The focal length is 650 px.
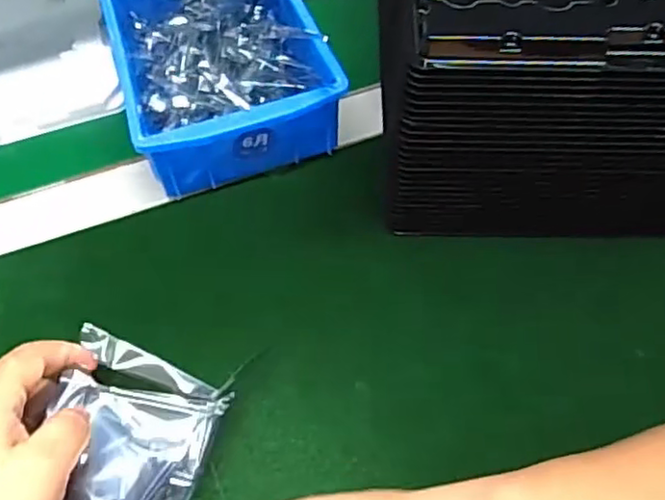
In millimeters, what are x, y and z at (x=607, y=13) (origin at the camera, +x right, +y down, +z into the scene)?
(124, -107, 293)

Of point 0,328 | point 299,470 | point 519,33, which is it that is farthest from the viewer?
point 0,328

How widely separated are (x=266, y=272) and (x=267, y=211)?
4.4 cm

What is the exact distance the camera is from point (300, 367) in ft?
1.20

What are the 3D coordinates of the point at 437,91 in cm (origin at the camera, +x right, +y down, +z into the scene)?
(4.9, -7.6, 30.6)

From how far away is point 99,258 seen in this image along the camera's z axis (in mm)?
401

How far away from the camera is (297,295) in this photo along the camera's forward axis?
0.38 m

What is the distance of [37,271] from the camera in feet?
1.32

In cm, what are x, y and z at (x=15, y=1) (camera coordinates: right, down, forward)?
(-27.1, -21.3, 53.6)

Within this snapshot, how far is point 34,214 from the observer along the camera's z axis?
1.398ft

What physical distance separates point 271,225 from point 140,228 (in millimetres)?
85

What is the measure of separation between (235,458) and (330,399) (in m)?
0.06

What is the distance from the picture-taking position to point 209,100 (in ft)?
1.39

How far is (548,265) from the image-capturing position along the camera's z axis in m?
0.38

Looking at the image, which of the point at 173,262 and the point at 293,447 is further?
the point at 173,262

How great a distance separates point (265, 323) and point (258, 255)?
0.04 meters

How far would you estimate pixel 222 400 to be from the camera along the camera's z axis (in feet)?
1.07

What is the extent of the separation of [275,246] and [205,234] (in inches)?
1.79

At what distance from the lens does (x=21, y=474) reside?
0.26 m

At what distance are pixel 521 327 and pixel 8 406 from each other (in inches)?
10.01

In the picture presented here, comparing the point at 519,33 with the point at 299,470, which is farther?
the point at 299,470

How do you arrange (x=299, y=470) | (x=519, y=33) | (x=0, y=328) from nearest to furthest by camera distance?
(x=519, y=33) → (x=299, y=470) → (x=0, y=328)

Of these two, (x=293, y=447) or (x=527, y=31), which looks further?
(x=293, y=447)
